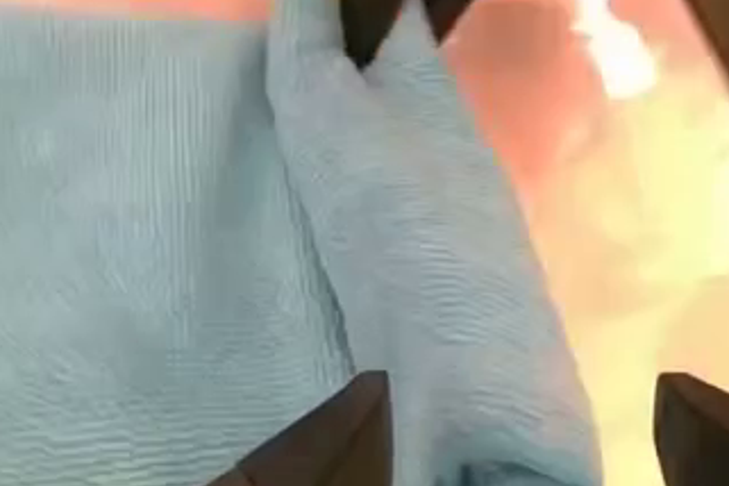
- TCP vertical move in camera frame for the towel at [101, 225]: up
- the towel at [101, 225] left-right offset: 9.2 centimeters left
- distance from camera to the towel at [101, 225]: 16.5 centimeters
